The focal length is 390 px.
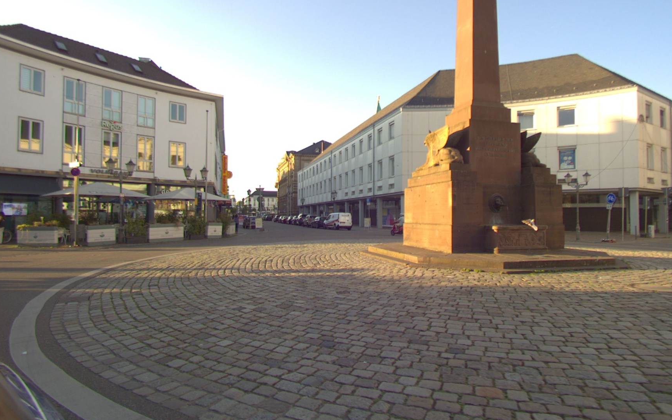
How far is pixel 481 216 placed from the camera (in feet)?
33.3

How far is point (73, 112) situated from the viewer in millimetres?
25611

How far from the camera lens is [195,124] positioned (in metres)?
31.9

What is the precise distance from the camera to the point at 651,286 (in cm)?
678

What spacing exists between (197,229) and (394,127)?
2277 centimetres

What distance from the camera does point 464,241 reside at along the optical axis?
999 cm

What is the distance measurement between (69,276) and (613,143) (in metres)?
37.1

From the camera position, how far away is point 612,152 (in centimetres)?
3148

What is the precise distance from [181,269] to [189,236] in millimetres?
13305

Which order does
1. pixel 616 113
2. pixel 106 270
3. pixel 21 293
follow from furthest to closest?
1. pixel 616 113
2. pixel 106 270
3. pixel 21 293

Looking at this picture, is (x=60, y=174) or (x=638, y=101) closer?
(x=60, y=174)

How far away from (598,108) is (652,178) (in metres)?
7.32

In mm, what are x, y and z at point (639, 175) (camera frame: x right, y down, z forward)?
(23898, -2656, 30420)

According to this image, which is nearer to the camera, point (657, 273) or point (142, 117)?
point (657, 273)

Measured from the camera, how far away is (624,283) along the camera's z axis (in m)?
7.11

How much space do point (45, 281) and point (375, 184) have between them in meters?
37.0

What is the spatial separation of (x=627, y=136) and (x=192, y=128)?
115ft

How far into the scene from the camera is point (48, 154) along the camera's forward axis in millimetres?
24430

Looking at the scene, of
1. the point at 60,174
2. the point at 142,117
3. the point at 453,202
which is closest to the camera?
the point at 453,202

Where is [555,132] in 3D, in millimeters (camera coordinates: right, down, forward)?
(19220, -6604, 33748)

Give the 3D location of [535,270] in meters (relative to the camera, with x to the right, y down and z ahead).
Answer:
(4.23, 1.25, 8.23)

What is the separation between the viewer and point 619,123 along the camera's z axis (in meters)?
31.2

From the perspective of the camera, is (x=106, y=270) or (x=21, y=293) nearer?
(x=21, y=293)
